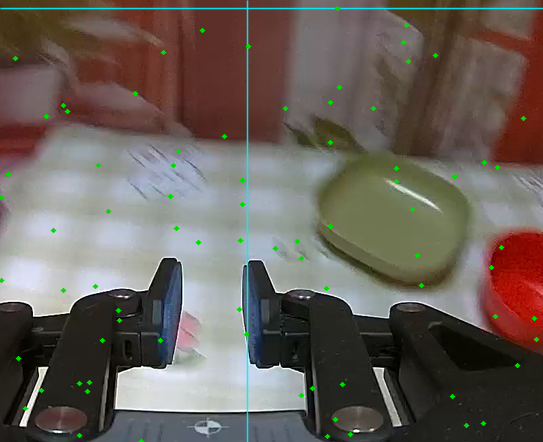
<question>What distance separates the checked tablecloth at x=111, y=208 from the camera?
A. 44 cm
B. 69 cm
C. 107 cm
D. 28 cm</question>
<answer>A</answer>
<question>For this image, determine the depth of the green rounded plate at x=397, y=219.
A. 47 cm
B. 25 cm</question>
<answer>A</answer>
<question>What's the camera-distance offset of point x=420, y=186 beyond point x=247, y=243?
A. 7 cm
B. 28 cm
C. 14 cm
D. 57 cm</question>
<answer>A</answer>
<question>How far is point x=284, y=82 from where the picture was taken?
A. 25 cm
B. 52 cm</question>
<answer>B</answer>
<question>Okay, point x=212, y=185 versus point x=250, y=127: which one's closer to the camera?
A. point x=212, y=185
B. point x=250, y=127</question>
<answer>A</answer>
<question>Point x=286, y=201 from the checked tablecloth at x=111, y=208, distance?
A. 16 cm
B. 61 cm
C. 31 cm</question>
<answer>A</answer>
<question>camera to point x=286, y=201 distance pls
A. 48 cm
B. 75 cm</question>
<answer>A</answer>
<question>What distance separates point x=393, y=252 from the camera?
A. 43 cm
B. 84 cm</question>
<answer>A</answer>
